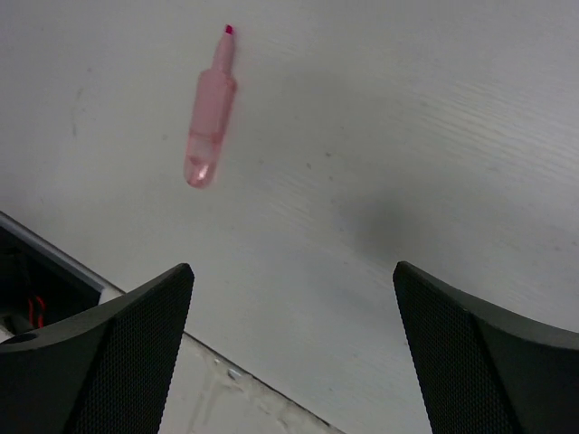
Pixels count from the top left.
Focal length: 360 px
Edge to edge, how wide is the pink marker at [210, 117] (centimetres)? Tell me briefly.
Around 2.7 cm across.
Looking at this photo, what's the depth of the bench at [407, 136] (centimetres)? Answer in a sentence.
Its depth is about 22.4 cm.
Next: overall length of the pink marker at [210, 117]. (Unit: centimetres) Answer in a sentence.
It measures roughly 11.6 cm.
